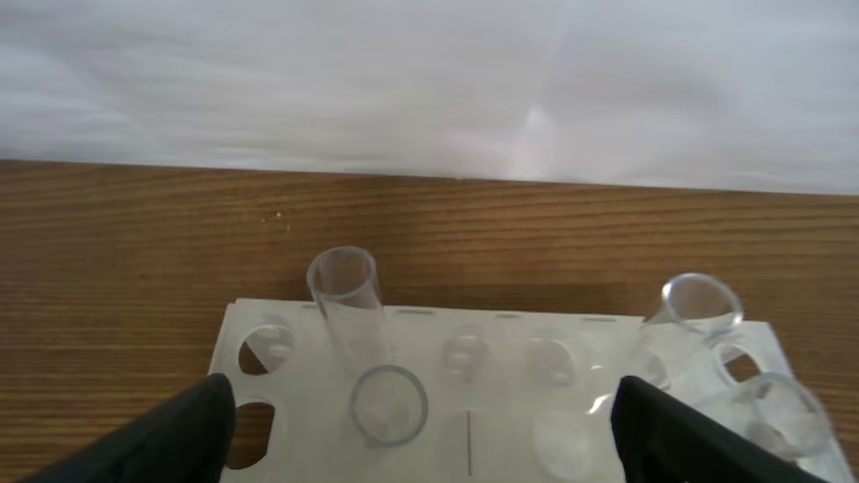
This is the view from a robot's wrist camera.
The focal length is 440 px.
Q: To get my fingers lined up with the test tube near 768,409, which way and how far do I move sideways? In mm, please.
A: Right: 104 millimetres.
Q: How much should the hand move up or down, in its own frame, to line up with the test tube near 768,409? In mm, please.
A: Down: 29 millimetres.
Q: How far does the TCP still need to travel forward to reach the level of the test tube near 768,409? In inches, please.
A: 1.2 inches.
